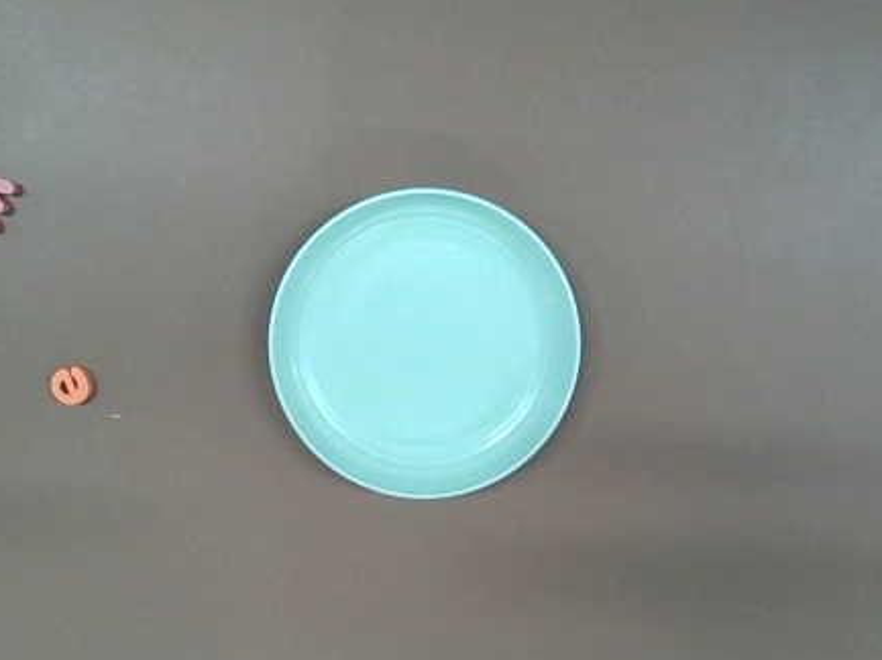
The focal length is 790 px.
distance camera to the blue plate at pixel (424, 324)	0.518 metres
width (the blue plate at pixel (424, 324))	0.197 metres
